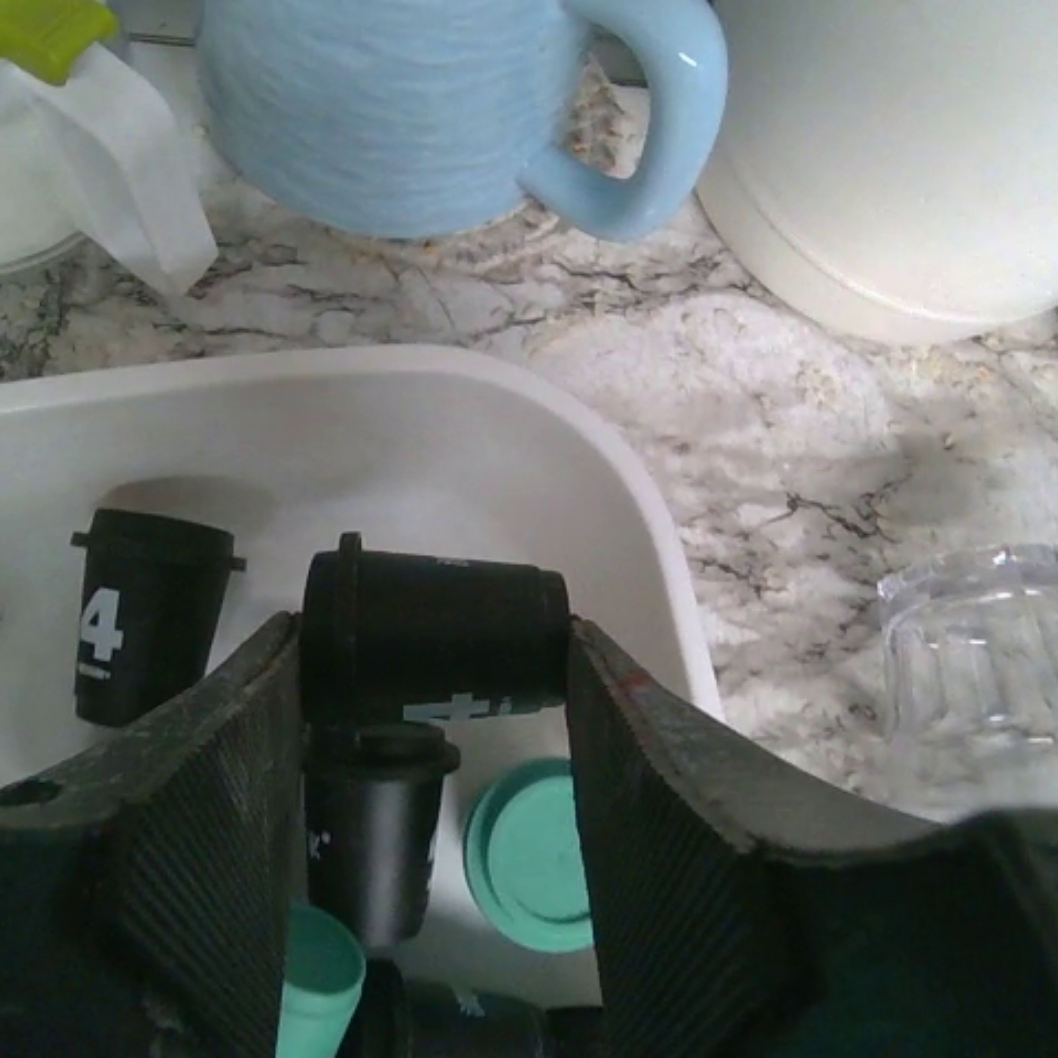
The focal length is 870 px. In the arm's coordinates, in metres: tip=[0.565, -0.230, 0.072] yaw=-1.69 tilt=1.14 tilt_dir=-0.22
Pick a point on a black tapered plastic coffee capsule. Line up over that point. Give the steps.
Black tapered plastic coffee capsule: pixel (371, 776)
Where the gripper would land: (415, 635)
Gap right in the image ≈ -0.004 m
Gap up in the image ≈ -0.024 m
Image right, in the arm's axes = (cos(yaw), sin(yaw)) = (cos(-1.69), sin(-1.69)) = (-0.119, -0.993)
Image up, in the arm's axes = (-sin(yaw), cos(yaw)) = (0.993, -0.119)
Move = gap right * image right + gap up * image up = -0.004 * (-0.119, -0.993) + (-0.024) * (0.993, -0.119) = (-0.023, 0.007) m
New position = tip + move = (0.565, -0.230) + (-0.023, 0.007) = (0.542, -0.223) m
Length of the move = sqrt((-0.023)^2 + 0.007^2) = 0.024 m
Lined up already (within 0.02 m)? 0.024 >= 0.02, so no
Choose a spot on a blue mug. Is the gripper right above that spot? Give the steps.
Blue mug: pixel (395, 120)
Where the gripper would land: (415, 635)
Gap right in the image ≈ -0.003 m
Gap up in the image ≈ 0.114 m
Image right, in the arm's axes = (cos(yaw), sin(yaw)) = (cos(-1.69), sin(-1.69)) = (-0.119, -0.993)
Image up, in the arm's axes = (-sin(yaw), cos(yaw)) = (0.993, -0.119)
Move = gap right * image right + gap up * image up = -0.003 * (-0.119, -0.993) + 0.114 * (0.993, -0.119) = (0.114, -0.011) m
New position = tip + move = (0.565, -0.230) + (0.114, -0.011) = (0.679, -0.241) m
Length of the move = sqrt(0.114^2 + (-0.011)^2) = 0.115 m
Lined up (within 0.02 m)? 0.115 >= 0.02, so no
